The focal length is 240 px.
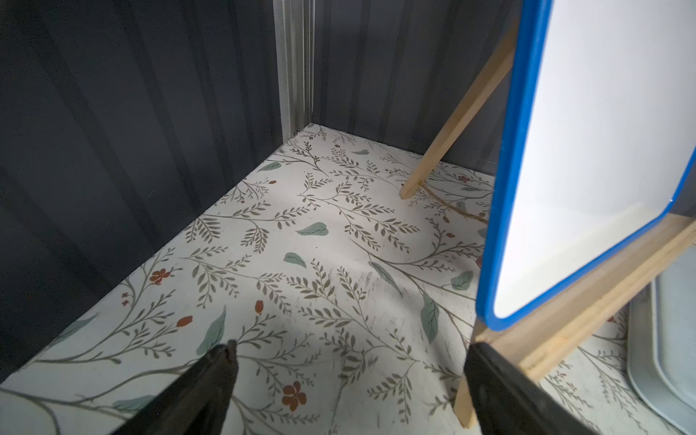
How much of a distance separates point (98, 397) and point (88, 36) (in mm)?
219

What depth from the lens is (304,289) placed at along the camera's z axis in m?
0.204

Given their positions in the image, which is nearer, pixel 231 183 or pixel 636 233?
pixel 636 233

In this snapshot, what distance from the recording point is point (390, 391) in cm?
16.0

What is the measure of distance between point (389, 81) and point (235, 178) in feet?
0.880

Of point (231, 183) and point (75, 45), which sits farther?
point (231, 183)

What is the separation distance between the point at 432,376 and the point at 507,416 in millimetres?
106

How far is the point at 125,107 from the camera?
7.88 inches

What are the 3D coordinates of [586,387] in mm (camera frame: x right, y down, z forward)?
(173, 115, 176)

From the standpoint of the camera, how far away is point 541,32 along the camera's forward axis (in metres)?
0.063

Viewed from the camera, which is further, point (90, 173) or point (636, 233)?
point (90, 173)

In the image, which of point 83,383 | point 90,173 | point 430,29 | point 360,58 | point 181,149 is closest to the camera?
point 83,383

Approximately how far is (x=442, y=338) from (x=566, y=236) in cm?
11.4

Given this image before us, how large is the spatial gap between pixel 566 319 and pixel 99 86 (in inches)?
12.66

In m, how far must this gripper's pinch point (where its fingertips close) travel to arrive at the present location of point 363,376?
0.086

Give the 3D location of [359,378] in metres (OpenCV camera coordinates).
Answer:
(0.008, 0.101, 0.163)

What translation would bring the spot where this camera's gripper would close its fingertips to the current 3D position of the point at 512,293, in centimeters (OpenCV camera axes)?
(7.0, -2.0, 0.8)

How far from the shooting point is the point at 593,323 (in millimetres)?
114

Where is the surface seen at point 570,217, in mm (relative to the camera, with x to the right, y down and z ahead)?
(98, 0, 106)

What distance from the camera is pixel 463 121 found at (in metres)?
0.222

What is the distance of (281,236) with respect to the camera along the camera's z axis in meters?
0.240

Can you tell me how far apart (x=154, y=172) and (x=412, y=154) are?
33.3cm

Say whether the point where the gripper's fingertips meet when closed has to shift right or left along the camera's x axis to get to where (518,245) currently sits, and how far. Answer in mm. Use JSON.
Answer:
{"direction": "right", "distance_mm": 64}

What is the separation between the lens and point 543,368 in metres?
0.098

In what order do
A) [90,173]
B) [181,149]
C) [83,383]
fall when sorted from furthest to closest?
[181,149] → [90,173] → [83,383]

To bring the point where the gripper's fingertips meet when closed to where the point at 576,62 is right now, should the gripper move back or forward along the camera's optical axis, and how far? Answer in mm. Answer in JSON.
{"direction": "back", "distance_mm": 22}

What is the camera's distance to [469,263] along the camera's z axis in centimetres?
24.3
